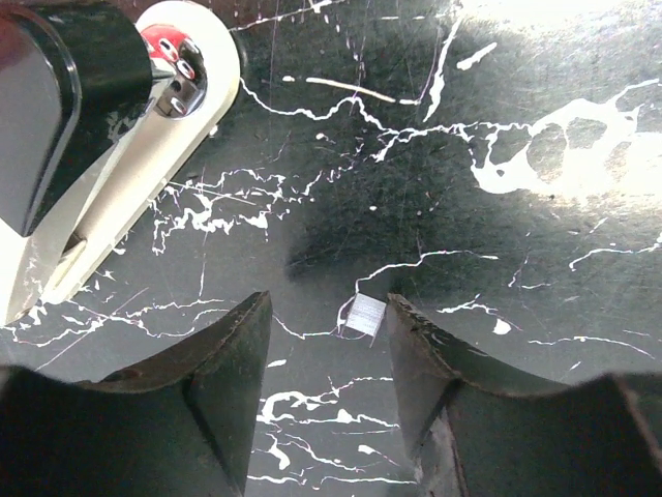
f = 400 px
How much larger is the depth of point 295,439 than that of point 186,350?
4.3 inches
Point 644,258 and point 325,184: distance?
4.1 inches
How far is point 325,184 from me, looking through this camera?
5.5 inches
How far off is point 345,434 from whoever took this picture?
7.4 inches
Point 424,446 is how far from point 345,434?
4.3 inches
What depth would a depth sensor at the camera report for point 644,258?
4.9 inches
